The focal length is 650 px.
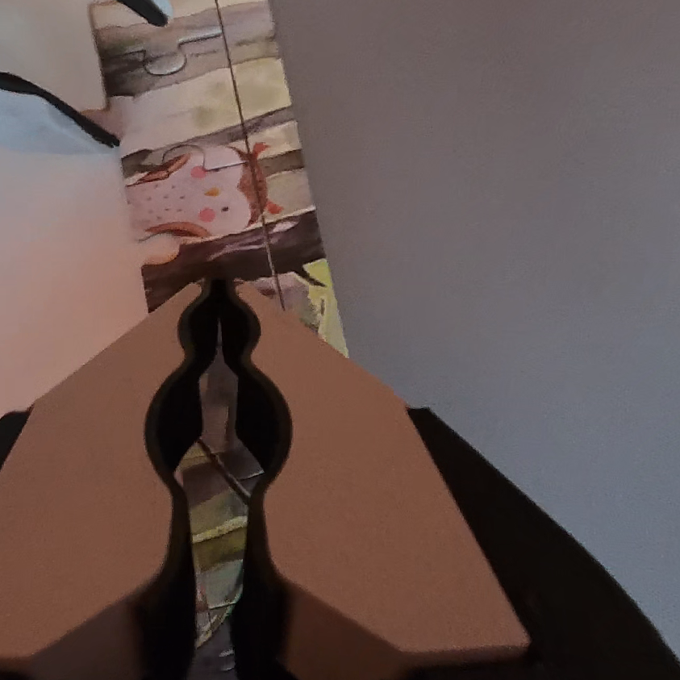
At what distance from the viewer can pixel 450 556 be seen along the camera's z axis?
77 mm

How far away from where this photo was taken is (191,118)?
159mm

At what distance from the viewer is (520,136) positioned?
0.173m

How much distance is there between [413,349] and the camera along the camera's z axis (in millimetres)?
162

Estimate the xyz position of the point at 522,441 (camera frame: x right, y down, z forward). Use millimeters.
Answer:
(41, 24, 163)

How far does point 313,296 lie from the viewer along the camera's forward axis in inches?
6.26

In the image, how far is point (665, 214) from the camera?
17.6 cm

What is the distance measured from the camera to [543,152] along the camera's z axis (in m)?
0.173

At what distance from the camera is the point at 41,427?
87 mm

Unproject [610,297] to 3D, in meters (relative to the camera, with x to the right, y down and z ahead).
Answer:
(0.063, -0.010, 0.171)

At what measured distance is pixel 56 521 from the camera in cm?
7.3
